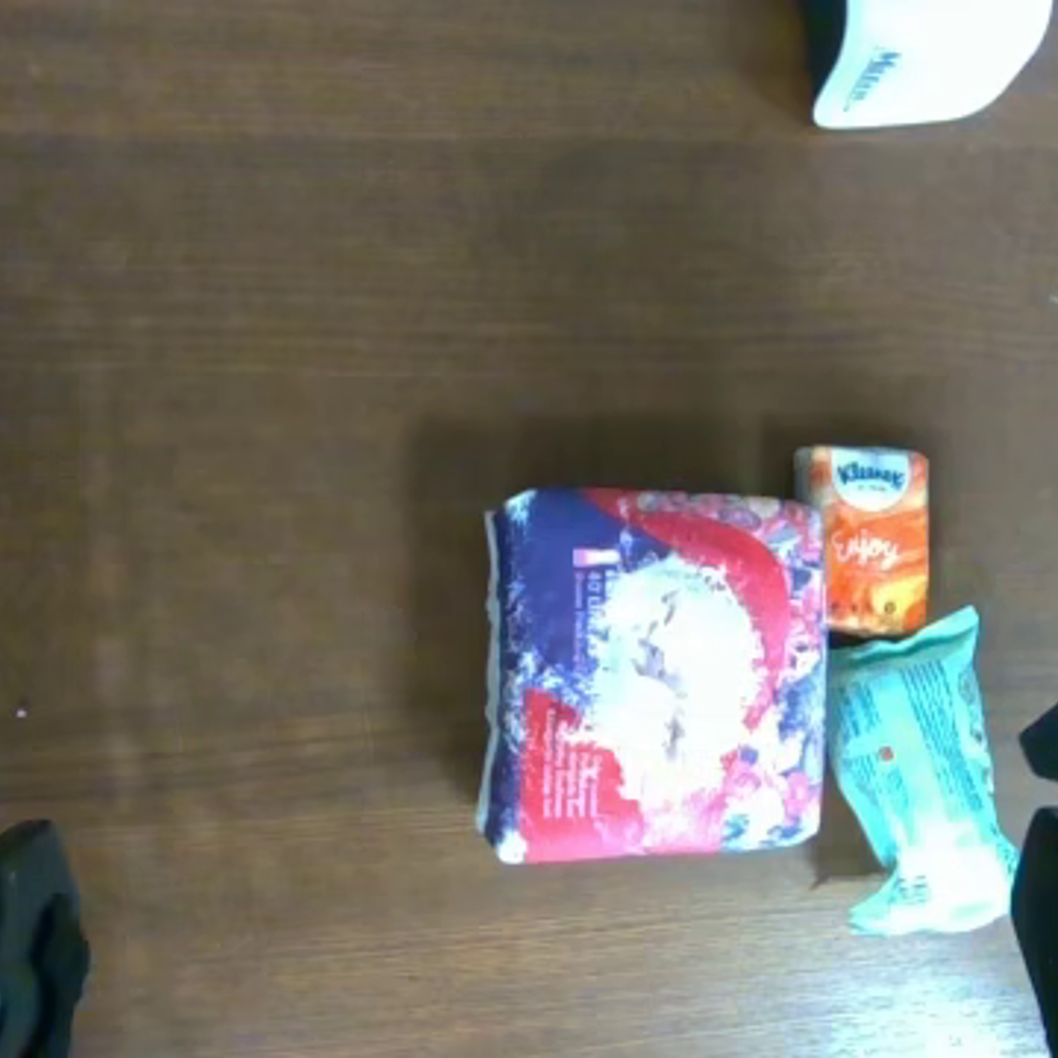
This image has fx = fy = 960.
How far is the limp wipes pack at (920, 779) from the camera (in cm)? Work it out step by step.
Actual span ≈ 11.4 cm
Opposite edges: (903, 641), (939, 929)
Span in the image = √((939 − 903)² + (929 − 641)²) = 290 px
Distance from the camera = focal length × actual span ÷ span in the image = 960 × 11.4 ÷ 290 = 37.7 cm
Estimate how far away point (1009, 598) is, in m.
0.428
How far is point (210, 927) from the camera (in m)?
0.372
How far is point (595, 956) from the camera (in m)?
0.391
